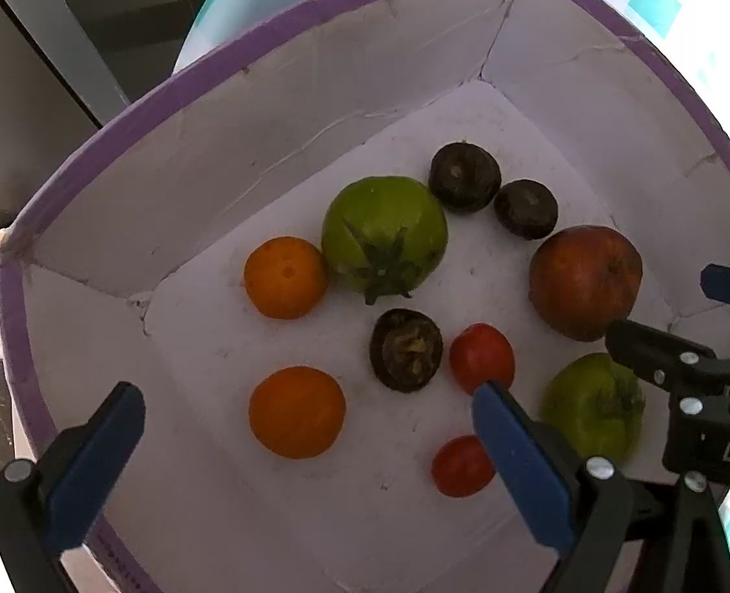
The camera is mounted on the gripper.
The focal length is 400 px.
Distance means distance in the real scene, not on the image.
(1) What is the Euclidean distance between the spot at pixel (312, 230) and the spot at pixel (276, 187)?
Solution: Around 33 mm.
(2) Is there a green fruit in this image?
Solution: Yes
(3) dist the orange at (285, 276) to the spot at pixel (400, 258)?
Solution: About 58 mm apart.
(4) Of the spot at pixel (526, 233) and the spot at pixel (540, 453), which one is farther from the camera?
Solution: It's the spot at pixel (526, 233).
